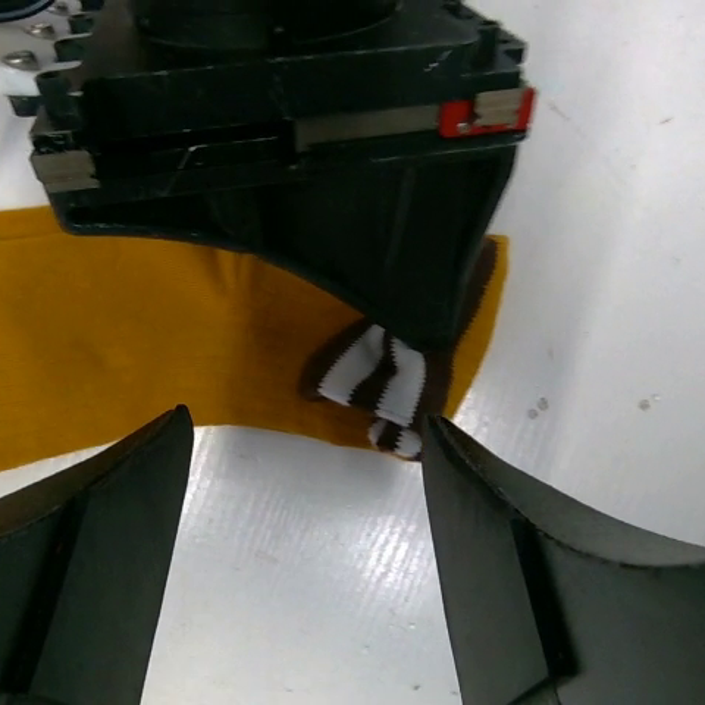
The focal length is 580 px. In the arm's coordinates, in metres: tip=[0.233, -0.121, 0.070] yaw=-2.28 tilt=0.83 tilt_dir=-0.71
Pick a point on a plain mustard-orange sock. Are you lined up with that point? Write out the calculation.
Plain mustard-orange sock: pixel (22, 341)
Going straight down, the gripper lands at: (312, 397)
Gap right in the picture ≈ -0.104 m
Gap up in the picture ≈ 0.019 m
Picture right, in the arm's axes = (cos(yaw), sin(yaw)) = (cos(-2.28), sin(-2.28)) = (-0.651, -0.759)
Picture up, in the arm's axes = (-sin(yaw), cos(yaw)) = (0.759, -0.651)
Move = gap right × picture right + gap up × picture up = -0.104 × (-0.651, -0.759) + 0.019 × (0.759, -0.651) = (0.082, 0.067) m
New position = tip + move = (0.233, -0.121) + (0.082, 0.067) = (0.315, -0.054) m
Distance to move = √(0.082² + 0.067²) = 0.106 m
Lined up (within 0.02 m)? 0.106 ≥ 0.02, so no
